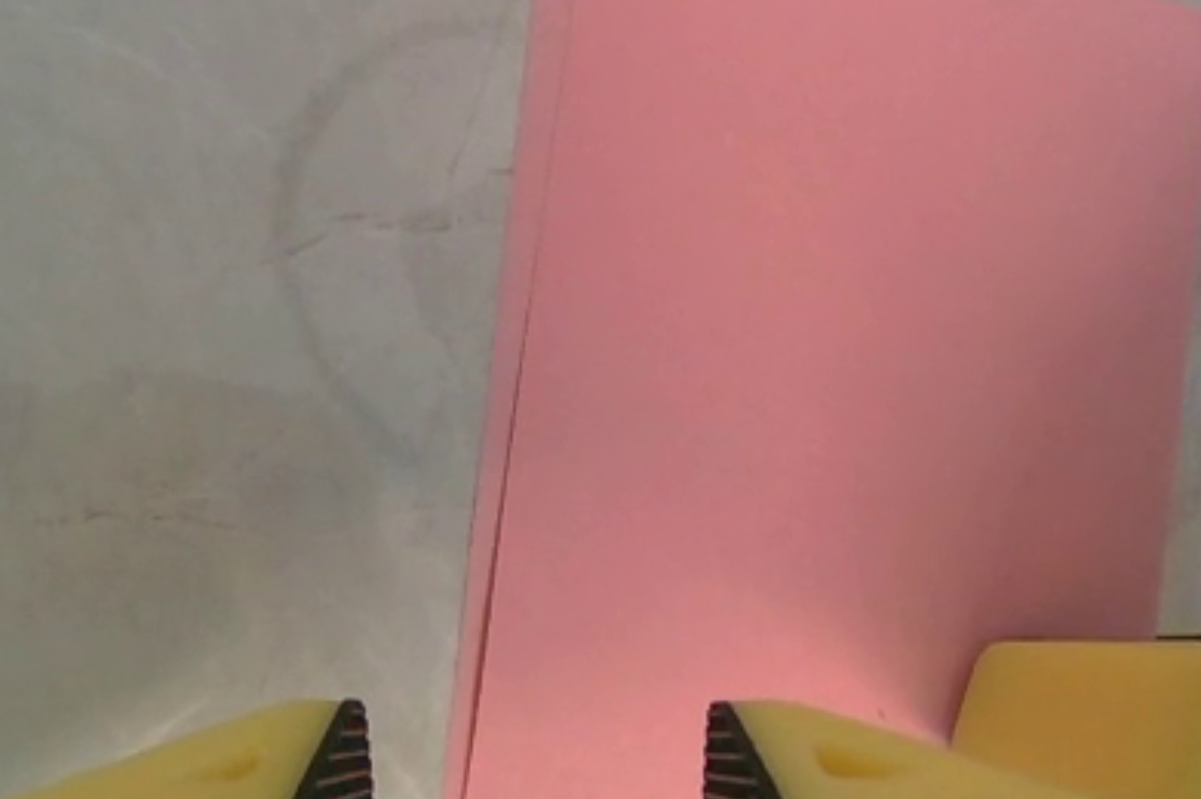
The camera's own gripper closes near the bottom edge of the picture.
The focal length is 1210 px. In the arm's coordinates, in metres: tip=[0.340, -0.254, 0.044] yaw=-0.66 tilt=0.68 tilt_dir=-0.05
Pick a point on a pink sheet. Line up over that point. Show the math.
Pink sheet: pixel (855, 333)
Where the gripper would land: (389, 661)
Gap right in the picture ~ 0.060 m
Gap up in the picture ~ 0.027 m
Picture right, in the arm's axes = (cos(yaw), sin(yaw)) = (cos(-0.66), sin(-0.66)) = (0.790, -0.613)
Picture up, in the arm's axes = (-sin(yaw), cos(yaw)) = (0.613, 0.790)
Move = gap right * picture right + gap up * picture up = 0.060 * (0.790, -0.613) + 0.027 * (0.613, 0.790) = (0.064, -0.015) m
Target = tip + move = (0.340, -0.254) + (0.064, -0.015) = (0.404, -0.269) m
Length of the move = sqrt(0.064**2 + (-0.015)**2) = 0.066 m
Lined up already (within 0.02 m)? 0.066 >= 0.02, so no
